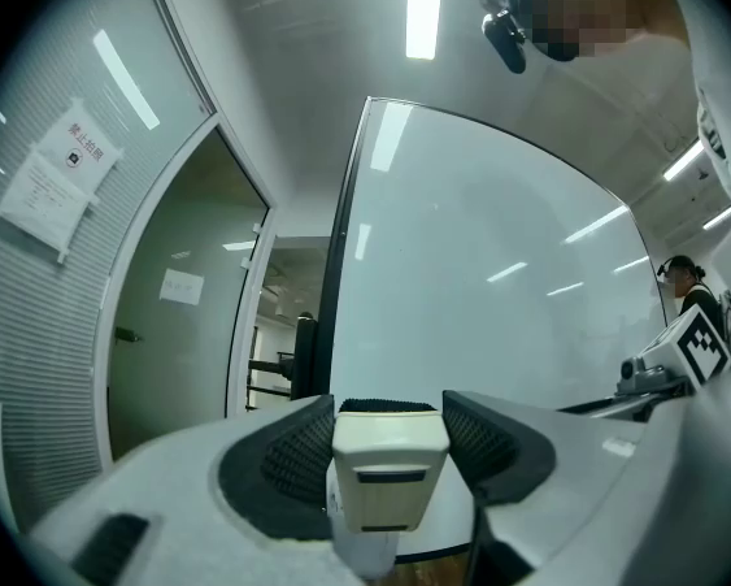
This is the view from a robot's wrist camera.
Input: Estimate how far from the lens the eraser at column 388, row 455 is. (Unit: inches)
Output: 2.3 in
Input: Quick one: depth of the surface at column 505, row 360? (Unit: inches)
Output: 8.2 in
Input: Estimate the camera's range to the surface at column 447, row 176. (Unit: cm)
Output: 29.7 cm
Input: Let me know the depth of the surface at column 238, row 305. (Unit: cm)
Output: 143.2 cm
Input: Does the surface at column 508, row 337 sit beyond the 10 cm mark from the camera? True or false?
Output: True
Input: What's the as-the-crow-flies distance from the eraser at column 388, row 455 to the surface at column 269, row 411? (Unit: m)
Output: 0.048 m
